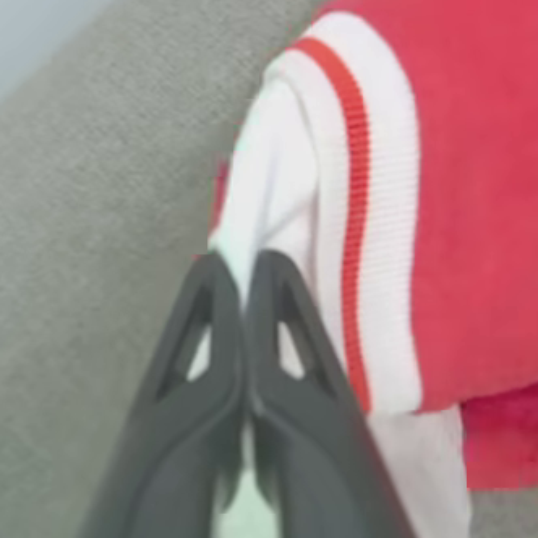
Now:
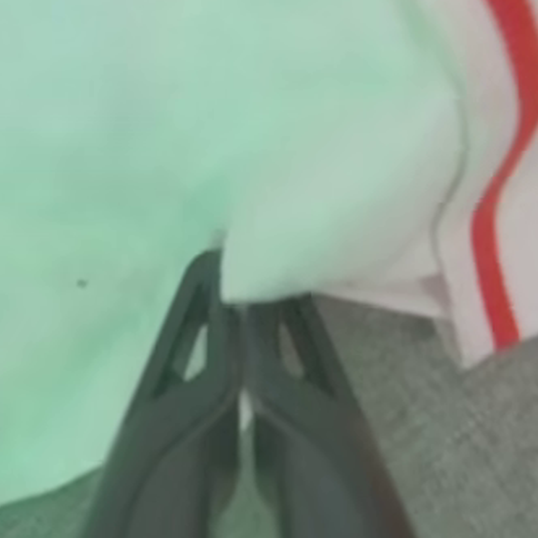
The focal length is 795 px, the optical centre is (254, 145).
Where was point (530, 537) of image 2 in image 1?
out of view
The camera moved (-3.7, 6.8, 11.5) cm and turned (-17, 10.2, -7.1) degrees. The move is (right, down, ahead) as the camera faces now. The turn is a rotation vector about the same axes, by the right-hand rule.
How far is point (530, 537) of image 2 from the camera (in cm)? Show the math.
In image 1: out of view, so can't triangulate
Estimated depth ≈ 11.8 cm
